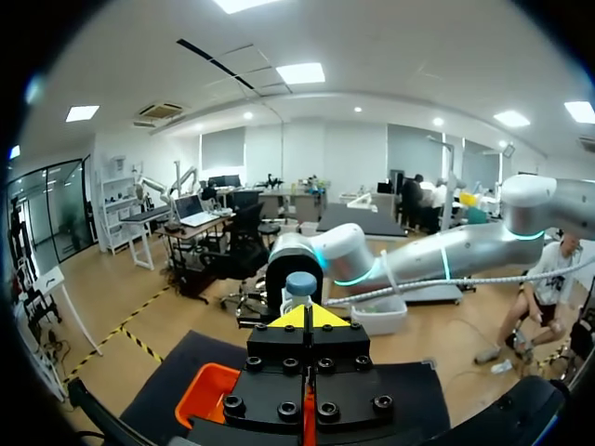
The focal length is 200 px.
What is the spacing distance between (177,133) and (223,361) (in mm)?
5778

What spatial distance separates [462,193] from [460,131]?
5.122ft

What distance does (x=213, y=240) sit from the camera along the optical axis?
2317mm

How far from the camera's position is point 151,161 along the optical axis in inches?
139.17

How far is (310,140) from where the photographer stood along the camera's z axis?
174.07 inches

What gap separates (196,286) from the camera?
1.930 meters

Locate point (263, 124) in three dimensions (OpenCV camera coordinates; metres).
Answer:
(-1.151, -2.865, 4.563)

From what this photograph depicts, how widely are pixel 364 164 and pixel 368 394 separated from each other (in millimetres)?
4920

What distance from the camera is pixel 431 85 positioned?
1.793m

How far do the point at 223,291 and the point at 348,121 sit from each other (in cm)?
447.2

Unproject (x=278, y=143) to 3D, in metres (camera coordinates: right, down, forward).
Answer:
(-0.737, -2.284, 4.672)

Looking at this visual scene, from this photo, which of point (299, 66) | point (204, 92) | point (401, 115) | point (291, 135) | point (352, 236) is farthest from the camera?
point (291, 135)

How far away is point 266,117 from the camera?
401.2 centimetres

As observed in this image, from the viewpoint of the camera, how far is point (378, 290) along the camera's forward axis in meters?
0.351

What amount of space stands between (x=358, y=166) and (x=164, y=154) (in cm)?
510.5

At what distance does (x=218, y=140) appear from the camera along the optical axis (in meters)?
4.922

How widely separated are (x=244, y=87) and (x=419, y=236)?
14.027 ft

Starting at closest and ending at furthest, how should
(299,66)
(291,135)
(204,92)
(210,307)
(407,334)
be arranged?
(407,334) < (210,307) < (299,66) < (204,92) < (291,135)

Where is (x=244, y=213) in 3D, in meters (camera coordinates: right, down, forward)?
(-0.508, -0.154, 1.529)

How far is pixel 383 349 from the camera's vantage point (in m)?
1.194

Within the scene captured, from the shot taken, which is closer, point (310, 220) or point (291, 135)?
point (310, 220)

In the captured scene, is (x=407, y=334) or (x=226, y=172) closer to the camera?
(x=407, y=334)
